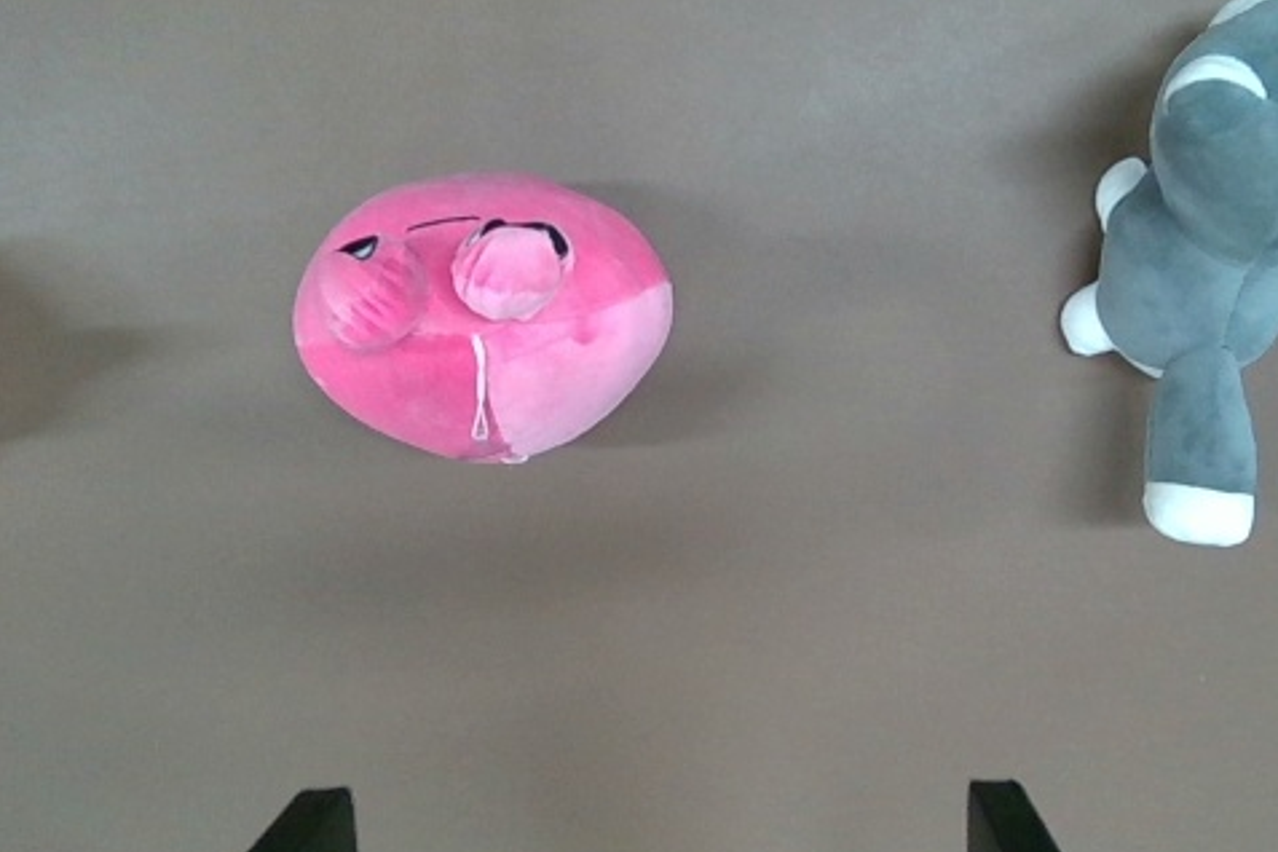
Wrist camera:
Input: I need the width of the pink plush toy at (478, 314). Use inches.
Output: Around 6.3 in, I'd say.
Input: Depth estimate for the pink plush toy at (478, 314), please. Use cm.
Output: About 46.3 cm from the camera.
